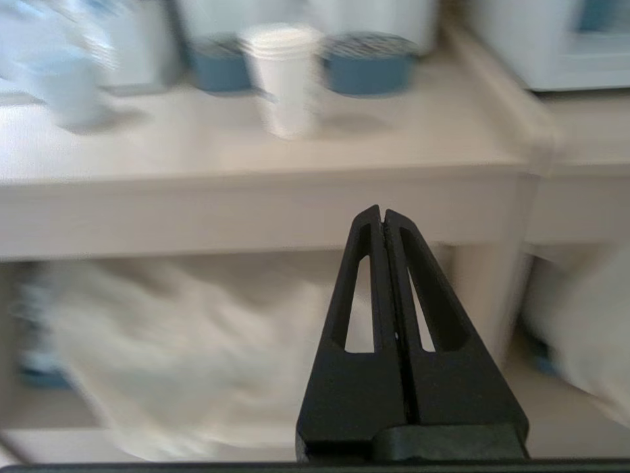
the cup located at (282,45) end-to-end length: 12.0 centimetres
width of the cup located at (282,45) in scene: 7.1 centimetres
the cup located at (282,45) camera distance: 40.4 centimetres
